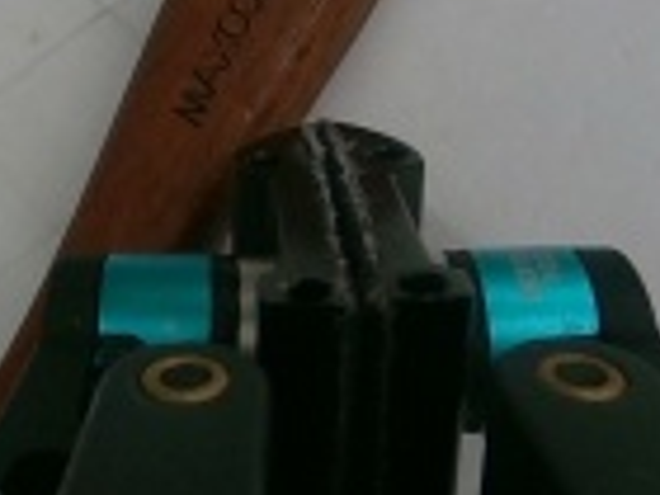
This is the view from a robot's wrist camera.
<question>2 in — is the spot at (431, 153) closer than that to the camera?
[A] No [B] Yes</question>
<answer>A</answer>
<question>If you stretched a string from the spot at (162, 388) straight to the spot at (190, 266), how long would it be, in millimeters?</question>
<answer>16 mm</answer>
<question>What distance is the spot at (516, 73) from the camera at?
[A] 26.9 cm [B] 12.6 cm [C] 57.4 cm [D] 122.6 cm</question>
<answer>B</answer>
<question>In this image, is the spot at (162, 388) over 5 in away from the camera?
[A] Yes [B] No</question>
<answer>B</answer>
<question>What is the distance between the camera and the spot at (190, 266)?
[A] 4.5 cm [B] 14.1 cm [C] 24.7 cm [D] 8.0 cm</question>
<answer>D</answer>
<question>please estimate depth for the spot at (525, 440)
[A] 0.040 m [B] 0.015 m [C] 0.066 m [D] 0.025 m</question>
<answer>C</answer>
